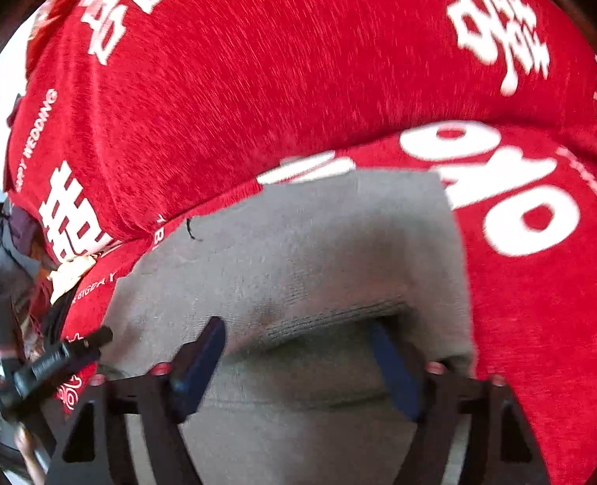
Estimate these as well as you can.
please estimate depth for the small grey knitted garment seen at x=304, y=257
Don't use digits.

Seventeen centimetres.

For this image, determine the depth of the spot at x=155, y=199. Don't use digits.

Thirty-three centimetres.

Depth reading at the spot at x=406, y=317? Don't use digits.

Eleven centimetres.

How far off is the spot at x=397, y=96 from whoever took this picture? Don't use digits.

Twenty centimetres.

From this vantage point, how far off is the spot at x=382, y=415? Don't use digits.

Nine centimetres.

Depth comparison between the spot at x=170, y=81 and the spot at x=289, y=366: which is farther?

The spot at x=170, y=81.

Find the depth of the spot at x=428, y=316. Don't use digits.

Ten centimetres.

